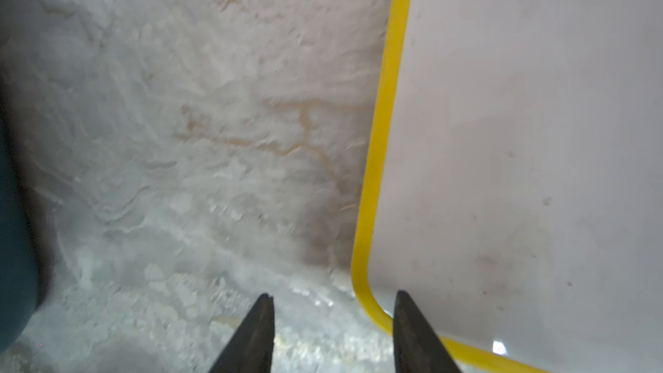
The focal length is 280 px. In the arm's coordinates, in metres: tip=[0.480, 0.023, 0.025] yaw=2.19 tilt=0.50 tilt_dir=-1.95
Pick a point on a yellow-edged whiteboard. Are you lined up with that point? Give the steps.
Yellow-edged whiteboard: at (583, 117)
Spot straight below the gripper: (347, 289)
Error right in the image ≈ 0.071 m
Error up in the image ≈ 0.060 m
Image right, in the arm's axes = (cos(yaw), sin(yaw)) = (cos(2.19), sin(2.19)) = (-0.580, 0.814)
Image up, in the arm's axes = (-sin(yaw), cos(yaw)) = (-0.814, -0.580)
Move = error right × image right + error up × image up = 0.071 × (-0.580, 0.814) + 0.060 × (-0.814, -0.580) = (-0.090, 0.023) m
New position = tip + move = (0.480, 0.023) + (-0.090, 0.023) = (0.390, 0.046) m
Distance to move = √((-0.090)² + 0.023²) = 0.093 m
Lined up (within 0.02 m)? 0.093 ≥ 0.02, so no
